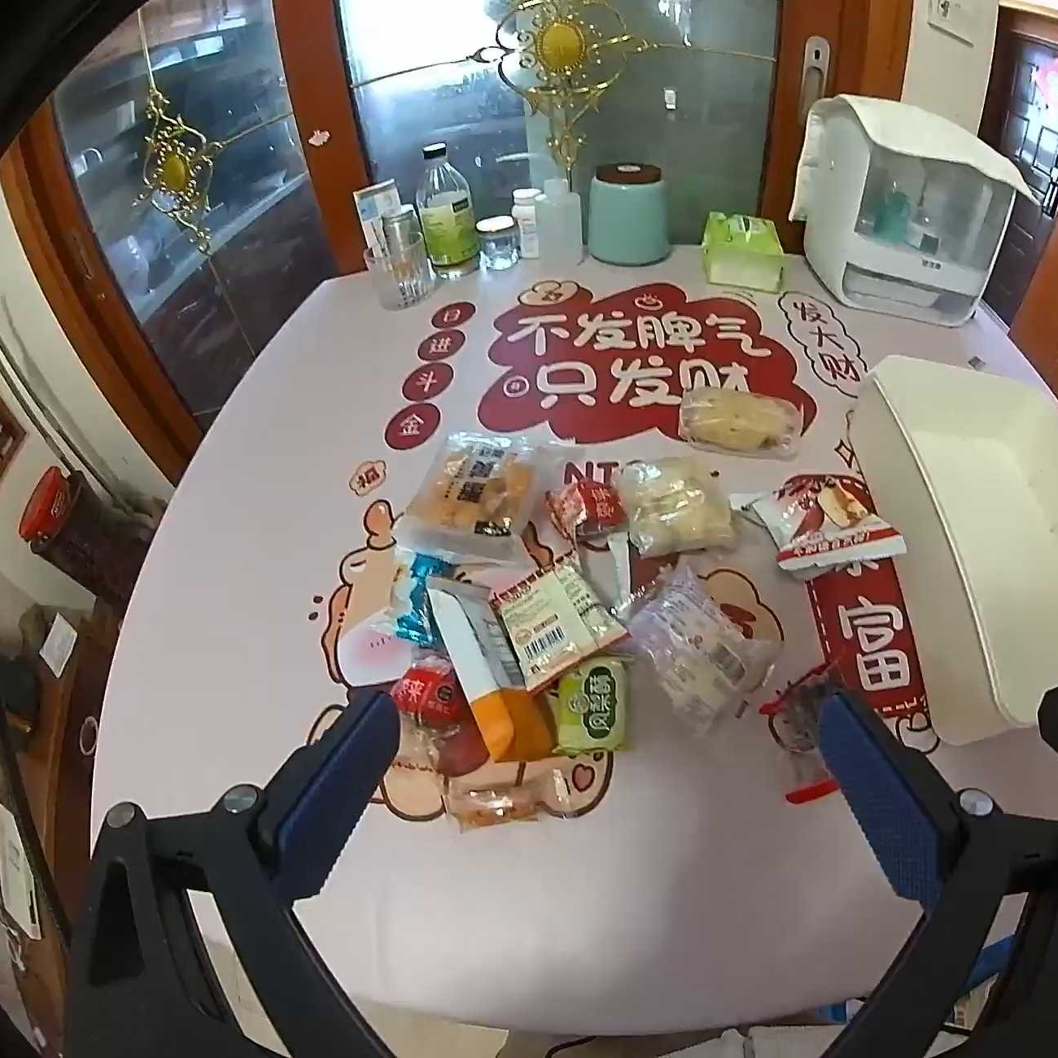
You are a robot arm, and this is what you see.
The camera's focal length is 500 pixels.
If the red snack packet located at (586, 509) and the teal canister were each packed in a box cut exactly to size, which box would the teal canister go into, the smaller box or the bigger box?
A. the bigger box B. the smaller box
A.
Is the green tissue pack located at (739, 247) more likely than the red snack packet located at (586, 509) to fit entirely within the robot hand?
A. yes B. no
B.
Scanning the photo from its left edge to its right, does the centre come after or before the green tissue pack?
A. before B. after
A.
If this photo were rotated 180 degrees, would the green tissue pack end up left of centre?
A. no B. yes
B.
